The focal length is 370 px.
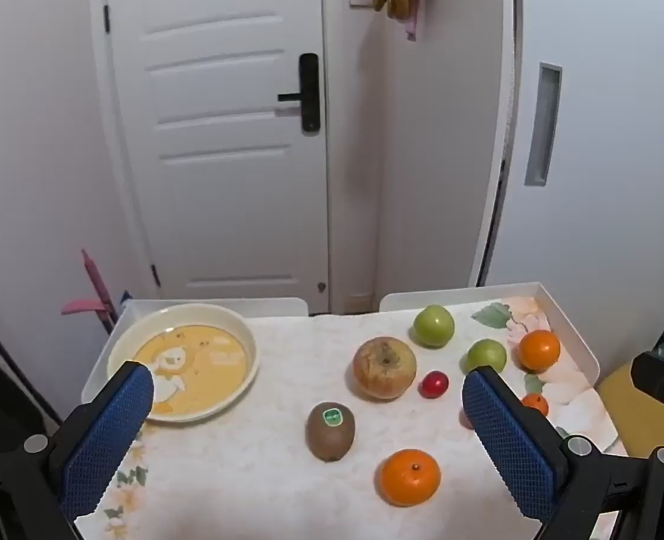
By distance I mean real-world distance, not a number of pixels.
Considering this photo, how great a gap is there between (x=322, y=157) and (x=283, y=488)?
3.681ft

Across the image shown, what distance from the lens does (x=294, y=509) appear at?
0.291m

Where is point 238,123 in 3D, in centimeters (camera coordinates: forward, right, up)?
(115.5, -31.6, 50.2)

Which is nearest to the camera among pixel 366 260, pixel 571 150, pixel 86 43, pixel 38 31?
pixel 571 150

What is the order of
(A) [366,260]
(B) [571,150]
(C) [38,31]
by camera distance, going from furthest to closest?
(A) [366,260] → (C) [38,31] → (B) [571,150]

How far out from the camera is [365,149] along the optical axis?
1245 millimetres

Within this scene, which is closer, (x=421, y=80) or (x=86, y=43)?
(x=421, y=80)

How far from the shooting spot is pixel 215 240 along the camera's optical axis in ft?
4.583

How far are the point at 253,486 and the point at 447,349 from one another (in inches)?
11.74

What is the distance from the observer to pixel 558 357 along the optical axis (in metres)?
0.403

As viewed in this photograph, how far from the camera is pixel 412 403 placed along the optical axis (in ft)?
1.305

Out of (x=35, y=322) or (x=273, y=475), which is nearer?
(x=273, y=475)

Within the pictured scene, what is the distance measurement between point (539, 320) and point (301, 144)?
983 mm

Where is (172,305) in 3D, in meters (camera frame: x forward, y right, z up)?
(0.490, -0.227, -0.052)

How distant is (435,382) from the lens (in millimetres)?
396

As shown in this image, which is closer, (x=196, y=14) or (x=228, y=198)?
(x=196, y=14)

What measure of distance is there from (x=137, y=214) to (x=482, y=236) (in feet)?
4.124

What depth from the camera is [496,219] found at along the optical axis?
1.811 ft

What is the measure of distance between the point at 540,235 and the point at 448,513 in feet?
1.579

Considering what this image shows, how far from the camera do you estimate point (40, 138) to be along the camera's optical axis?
72.0 centimetres

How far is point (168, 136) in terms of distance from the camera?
1.146 meters

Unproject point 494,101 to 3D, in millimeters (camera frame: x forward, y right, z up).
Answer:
(451, 237, 239)

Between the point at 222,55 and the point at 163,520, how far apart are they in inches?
48.26
